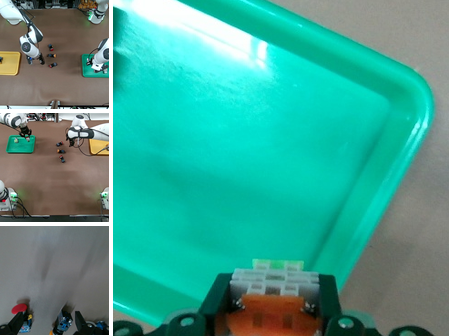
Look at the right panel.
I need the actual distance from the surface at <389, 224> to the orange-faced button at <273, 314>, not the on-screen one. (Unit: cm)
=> I get 16.0cm.
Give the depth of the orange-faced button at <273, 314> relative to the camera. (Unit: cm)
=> Its depth is about 13.2cm.
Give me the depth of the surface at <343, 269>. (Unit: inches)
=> It's about 9.8in away.
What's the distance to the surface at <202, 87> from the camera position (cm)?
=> Somewhere near 25.6cm.
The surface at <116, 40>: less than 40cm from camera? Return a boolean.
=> True
